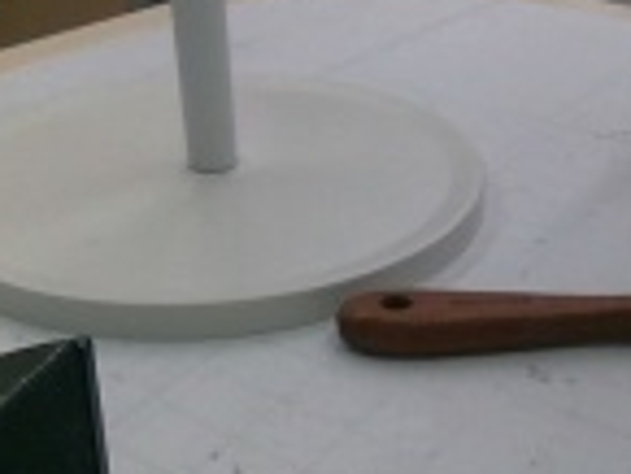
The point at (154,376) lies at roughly 28.3 cm from the camera.
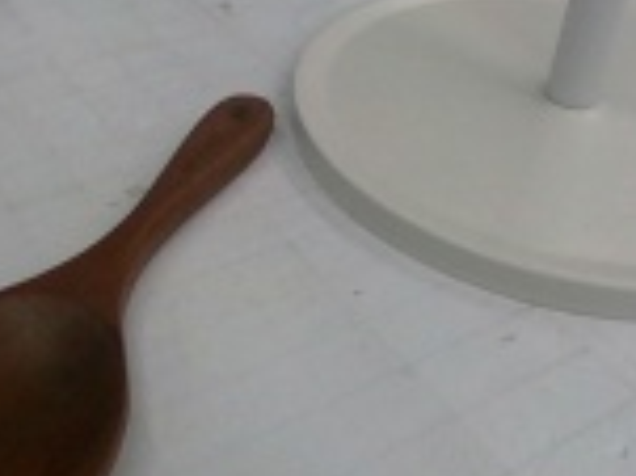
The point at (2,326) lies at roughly 22.8 cm from the camera.
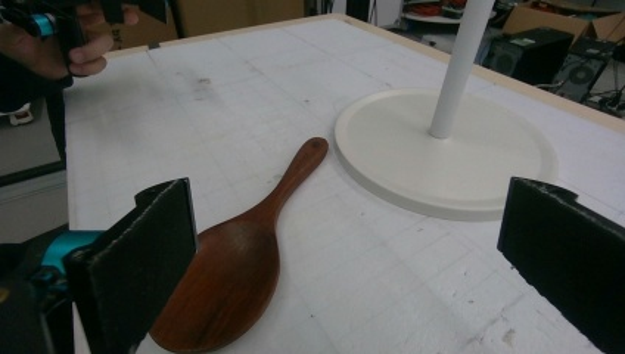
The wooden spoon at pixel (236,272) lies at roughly 19.2 cm from the camera.
